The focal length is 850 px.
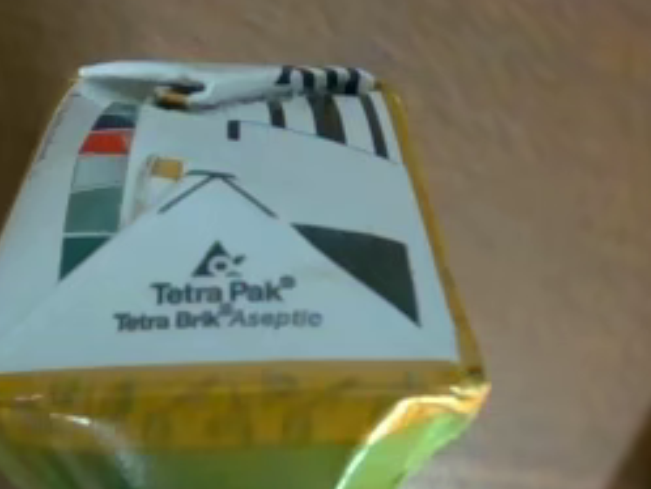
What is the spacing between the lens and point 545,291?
0.223m

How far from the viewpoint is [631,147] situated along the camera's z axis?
22.7 cm

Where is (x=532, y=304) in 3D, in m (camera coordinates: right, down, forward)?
(0.052, 0.016, 0.222)

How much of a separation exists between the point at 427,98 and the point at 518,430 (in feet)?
0.314

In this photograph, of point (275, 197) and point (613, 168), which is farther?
point (613, 168)

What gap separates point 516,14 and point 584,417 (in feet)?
0.374

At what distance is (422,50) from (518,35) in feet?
0.088

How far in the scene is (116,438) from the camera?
5.5 cm

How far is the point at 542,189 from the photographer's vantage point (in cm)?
21.4

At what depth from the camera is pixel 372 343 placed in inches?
2.38

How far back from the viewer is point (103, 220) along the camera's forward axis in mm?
70

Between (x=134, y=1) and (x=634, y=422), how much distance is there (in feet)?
0.617

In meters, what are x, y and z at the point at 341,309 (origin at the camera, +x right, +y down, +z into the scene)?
(0.001, 0.005, 0.063)

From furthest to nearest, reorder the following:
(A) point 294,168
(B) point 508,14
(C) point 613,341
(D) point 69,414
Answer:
(C) point 613,341
(B) point 508,14
(A) point 294,168
(D) point 69,414

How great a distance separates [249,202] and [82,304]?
17mm

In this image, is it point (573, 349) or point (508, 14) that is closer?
point (508, 14)

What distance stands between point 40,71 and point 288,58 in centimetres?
4.9

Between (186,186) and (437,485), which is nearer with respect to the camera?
(186,186)

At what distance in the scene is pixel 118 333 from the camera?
60 mm

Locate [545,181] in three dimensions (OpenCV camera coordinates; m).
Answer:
(0.053, -0.015, 0.214)

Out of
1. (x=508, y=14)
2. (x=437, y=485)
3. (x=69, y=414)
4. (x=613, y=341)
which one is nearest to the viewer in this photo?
(x=69, y=414)

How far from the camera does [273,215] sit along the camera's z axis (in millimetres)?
71

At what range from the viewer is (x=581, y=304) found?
0.760 feet
